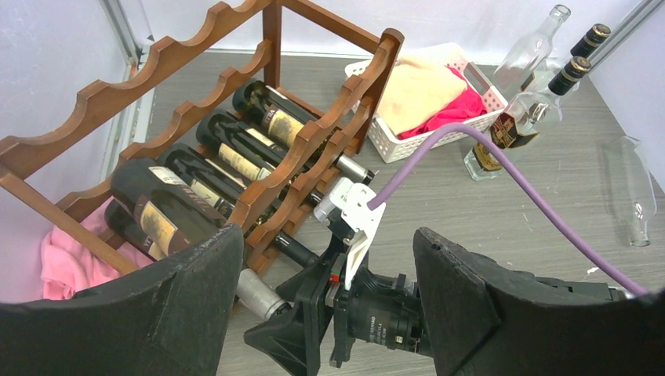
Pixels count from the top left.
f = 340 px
Suppose the wine rack located at (x=28, y=153) gets nudged to the right in the picture; would it end up more centred?

yes

Which half of the picture (right or left) would you mask so that the part of the wine rack located at (x=28, y=153) stays visible?

right

